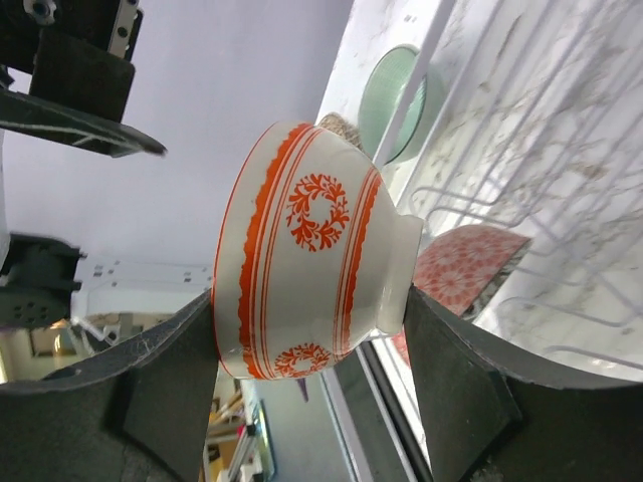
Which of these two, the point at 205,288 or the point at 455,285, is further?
the point at 205,288

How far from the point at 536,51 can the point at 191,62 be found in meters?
0.529

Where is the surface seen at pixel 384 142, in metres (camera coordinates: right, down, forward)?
(0.046, -0.071, 0.280)

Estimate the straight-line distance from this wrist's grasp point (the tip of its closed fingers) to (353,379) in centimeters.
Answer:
40.9

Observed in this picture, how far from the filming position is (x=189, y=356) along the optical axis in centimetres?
10.1

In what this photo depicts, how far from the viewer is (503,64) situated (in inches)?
12.89

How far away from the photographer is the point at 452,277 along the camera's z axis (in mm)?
214

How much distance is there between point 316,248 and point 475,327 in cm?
5.1

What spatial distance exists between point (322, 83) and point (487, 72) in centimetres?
43.6

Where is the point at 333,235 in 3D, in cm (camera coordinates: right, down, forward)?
(0.4, -0.2, 12.6)

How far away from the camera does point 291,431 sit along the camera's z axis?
0.722 metres

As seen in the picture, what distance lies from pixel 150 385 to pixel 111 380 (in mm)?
12

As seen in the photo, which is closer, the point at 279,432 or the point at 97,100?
the point at 97,100

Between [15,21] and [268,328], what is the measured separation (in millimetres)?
229

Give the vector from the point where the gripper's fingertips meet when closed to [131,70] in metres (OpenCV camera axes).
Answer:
(-0.117, -0.129, 0.097)

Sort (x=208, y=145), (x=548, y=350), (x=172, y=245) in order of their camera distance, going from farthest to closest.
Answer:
(x=172, y=245) > (x=208, y=145) > (x=548, y=350)

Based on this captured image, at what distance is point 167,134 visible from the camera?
70.7cm

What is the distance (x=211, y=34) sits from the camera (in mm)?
621

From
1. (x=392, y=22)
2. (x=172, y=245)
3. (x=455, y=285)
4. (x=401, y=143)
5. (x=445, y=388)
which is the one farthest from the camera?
(x=172, y=245)

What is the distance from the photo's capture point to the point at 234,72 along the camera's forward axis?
670 mm

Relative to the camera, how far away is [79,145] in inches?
9.38

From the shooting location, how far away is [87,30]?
0.232 metres

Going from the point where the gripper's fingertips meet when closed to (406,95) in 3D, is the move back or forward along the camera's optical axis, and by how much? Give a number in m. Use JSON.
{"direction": "forward", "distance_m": 0.112}

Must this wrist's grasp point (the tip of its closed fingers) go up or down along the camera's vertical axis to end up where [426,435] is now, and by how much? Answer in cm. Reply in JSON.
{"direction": "down", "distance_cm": 3.6}

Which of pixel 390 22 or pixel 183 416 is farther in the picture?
pixel 390 22

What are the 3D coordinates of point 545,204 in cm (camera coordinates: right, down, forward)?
(16.6, -2.8, 28.7)

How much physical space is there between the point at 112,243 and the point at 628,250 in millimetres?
860
